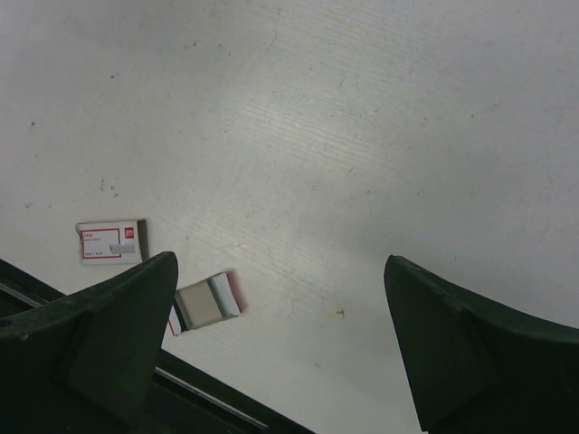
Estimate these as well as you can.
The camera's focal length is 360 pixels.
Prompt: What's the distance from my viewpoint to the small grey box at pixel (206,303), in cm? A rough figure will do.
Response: 31 cm.

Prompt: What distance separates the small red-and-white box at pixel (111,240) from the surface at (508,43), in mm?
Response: 359 mm.

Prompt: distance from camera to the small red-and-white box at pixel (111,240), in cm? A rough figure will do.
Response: 32 cm.

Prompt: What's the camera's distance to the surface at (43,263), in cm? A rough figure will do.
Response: 35 cm.

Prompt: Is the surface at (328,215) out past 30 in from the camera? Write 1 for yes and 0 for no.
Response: 0

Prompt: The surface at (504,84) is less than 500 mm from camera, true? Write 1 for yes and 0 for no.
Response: 1

